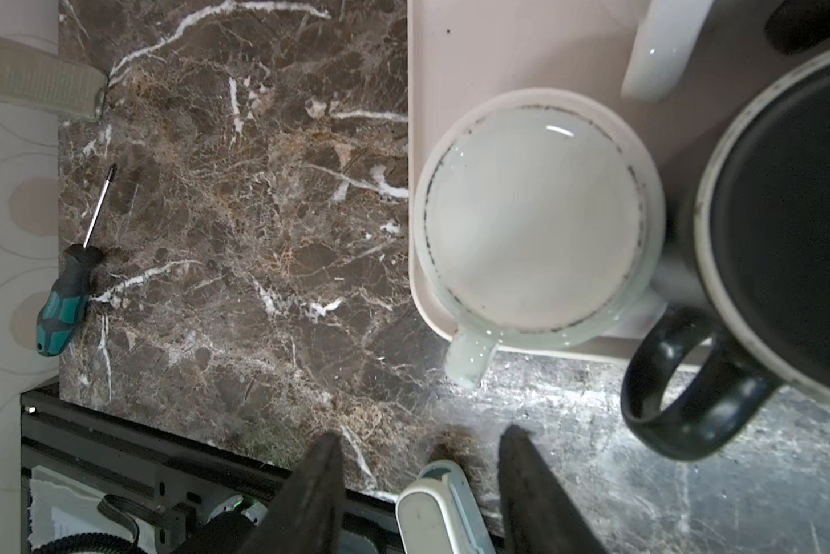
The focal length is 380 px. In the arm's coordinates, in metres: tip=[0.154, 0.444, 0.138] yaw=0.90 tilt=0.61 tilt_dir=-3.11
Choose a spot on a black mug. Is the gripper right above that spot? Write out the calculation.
Black mug: pixel (813, 275)
Spot straight below the gripper: (480, 370)
Gap right in the picture ≈ 0.086 m
Gap up in the picture ≈ 0.041 m
Picture right, in the arm's axes = (cos(yaw), sin(yaw)) = (cos(0.90), sin(0.90)) = (0.622, 0.783)
Picture up, in the arm's axes = (-sin(yaw), cos(yaw)) = (-0.783, 0.622)
Move = gap right · picture right + gap up · picture up = 0.086 · (0.622, 0.783) + 0.041 · (-0.783, 0.622) = (0.021, 0.093) m
Goal = tip + move = (0.154, 0.444) + (0.021, 0.093) = (0.175, 0.537) m
Distance to move = √(0.021² + 0.093²) = 0.095 m
Lined up (within 0.02 m)? 0.095 ≥ 0.02, so no
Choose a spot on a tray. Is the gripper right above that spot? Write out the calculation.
Tray: pixel (512, 25)
Spot straight below the gripper: (480, 370)
Gap right in the picture ≈ 0.000 m
Gap up in the picture ≈ 0.152 m
Picture right, in the arm's axes = (cos(yaw), sin(yaw)) = (cos(0.90), sin(0.90)) = (0.622, 0.783)
Picture up, in the arm's axes = (-sin(yaw), cos(yaw)) = (-0.783, 0.622)
Move = gap right · picture right + gap up · picture up = 0.000 · (0.622, 0.783) + 0.152 · (-0.783, 0.622) = (-0.119, 0.095) m
Goal = tip + move = (0.154, 0.444) + (-0.119, 0.095) = (0.035, 0.539) m
Distance to move = √((-0.119)² + 0.095²) = 0.152 m
Lined up (within 0.02 m)? 0.152 ≥ 0.02, so no
